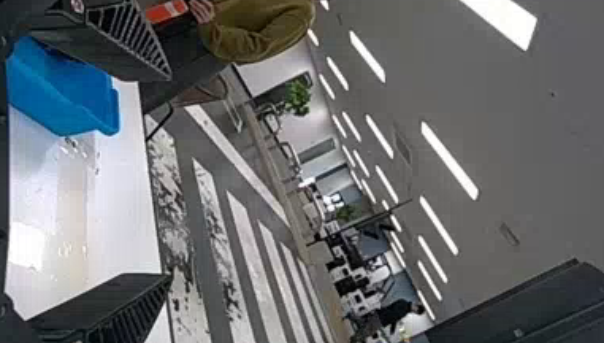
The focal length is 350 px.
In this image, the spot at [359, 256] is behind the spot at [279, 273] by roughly 16 ft.
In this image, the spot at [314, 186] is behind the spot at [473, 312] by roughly 21 ft.
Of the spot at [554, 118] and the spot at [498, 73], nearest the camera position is the spot at [554, 118].
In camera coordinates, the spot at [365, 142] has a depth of 25 ft.
